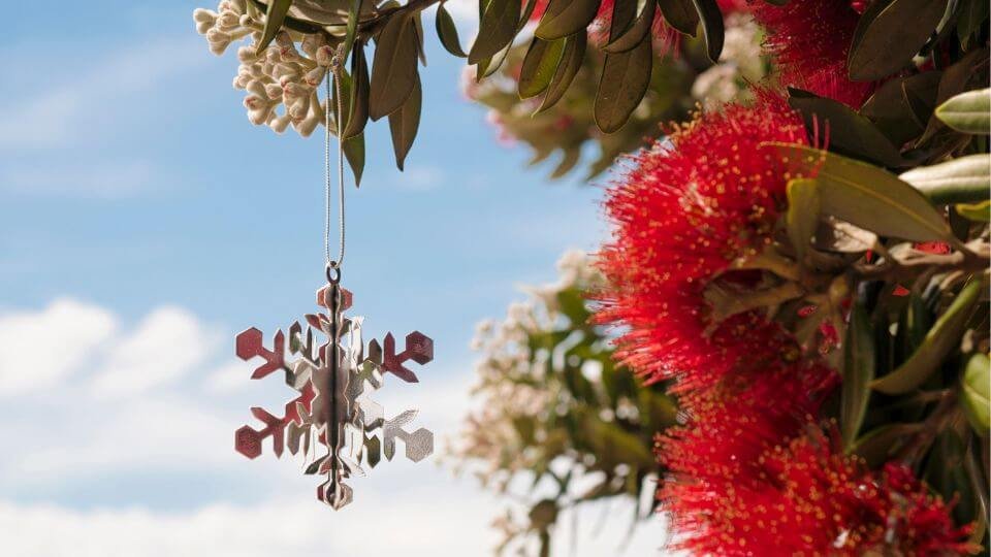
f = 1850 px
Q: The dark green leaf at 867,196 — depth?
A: 55.3 cm
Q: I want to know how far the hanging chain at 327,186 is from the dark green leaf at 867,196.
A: 21.7 cm
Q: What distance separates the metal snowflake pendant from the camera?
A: 65.5 cm
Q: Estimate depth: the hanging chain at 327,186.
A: 68.4 cm
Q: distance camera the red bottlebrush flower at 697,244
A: 56.0 cm
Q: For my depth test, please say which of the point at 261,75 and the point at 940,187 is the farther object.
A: the point at 261,75
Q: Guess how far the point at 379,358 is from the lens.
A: 66.5 cm
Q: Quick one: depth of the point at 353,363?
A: 66.1 cm
